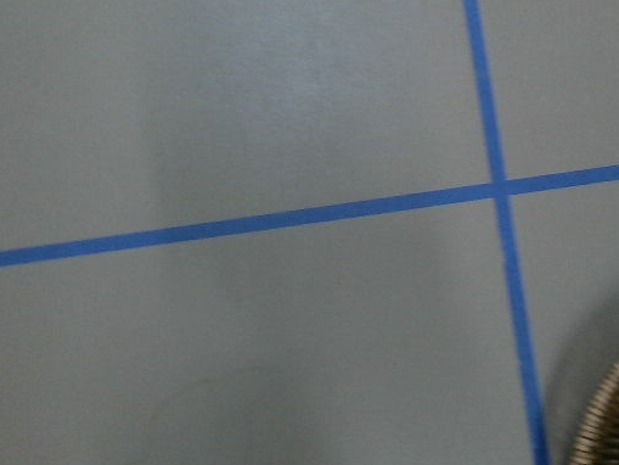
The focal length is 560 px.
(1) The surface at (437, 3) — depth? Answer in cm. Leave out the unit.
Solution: 37.5
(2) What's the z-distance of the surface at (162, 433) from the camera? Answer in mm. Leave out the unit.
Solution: 337
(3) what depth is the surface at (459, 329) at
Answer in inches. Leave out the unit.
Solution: 13.4
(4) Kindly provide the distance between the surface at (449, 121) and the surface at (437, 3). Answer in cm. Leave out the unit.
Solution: 8.3
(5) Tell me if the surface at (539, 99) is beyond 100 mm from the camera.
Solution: Yes
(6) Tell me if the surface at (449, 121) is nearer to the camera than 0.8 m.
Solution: Yes
